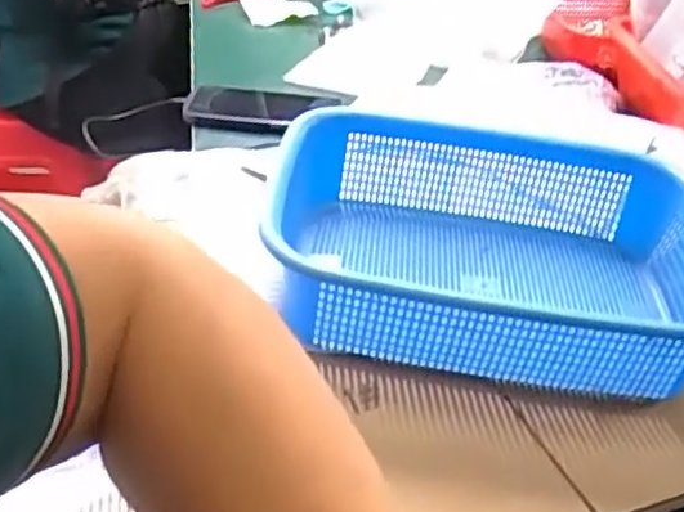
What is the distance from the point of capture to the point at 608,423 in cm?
46.2

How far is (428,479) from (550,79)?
0.54m

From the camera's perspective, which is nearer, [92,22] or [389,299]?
[389,299]

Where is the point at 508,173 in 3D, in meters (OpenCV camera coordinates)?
(0.121, -0.060, 0.589)

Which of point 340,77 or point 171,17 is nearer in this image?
point 340,77

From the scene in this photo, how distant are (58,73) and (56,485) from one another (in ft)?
2.21

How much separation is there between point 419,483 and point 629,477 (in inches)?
4.50

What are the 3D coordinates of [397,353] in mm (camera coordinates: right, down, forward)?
(32, 56, 468)

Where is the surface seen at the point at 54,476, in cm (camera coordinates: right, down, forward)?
(-32.0, 24.6, 89.9)

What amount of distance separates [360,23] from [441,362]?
63.2 centimetres

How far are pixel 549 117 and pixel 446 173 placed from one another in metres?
0.26

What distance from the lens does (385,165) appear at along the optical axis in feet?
1.93

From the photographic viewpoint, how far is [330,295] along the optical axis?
439 millimetres

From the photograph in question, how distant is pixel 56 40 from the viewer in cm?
126.1

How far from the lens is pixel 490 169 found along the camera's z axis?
0.59 meters

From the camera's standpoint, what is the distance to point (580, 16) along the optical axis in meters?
1.02

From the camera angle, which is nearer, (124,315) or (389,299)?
(124,315)

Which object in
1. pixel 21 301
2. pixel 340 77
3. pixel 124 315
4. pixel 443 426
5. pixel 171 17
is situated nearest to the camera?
pixel 21 301

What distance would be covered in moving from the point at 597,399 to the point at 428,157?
21.0 cm

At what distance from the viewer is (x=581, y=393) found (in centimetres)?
47.3

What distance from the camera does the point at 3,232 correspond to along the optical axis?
0.24m

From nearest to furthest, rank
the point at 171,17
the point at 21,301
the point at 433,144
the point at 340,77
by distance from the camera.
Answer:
the point at 21,301, the point at 433,144, the point at 340,77, the point at 171,17

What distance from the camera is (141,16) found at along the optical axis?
4.198 ft
